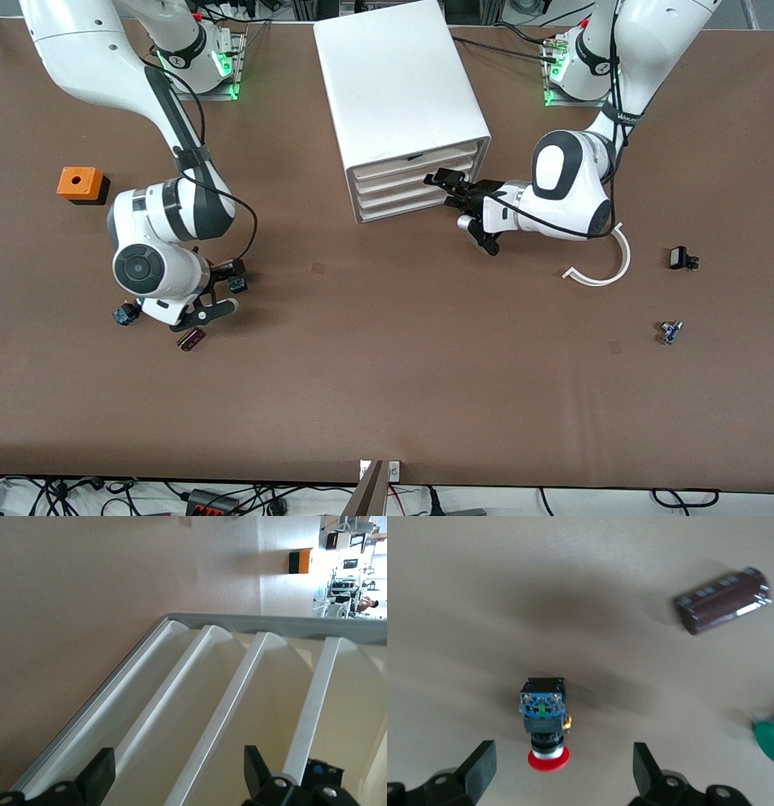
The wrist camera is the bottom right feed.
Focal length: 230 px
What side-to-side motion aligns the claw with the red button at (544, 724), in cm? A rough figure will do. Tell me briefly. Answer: It comes to 2 centimetres to the left.
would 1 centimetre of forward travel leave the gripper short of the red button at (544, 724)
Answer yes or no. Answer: Yes
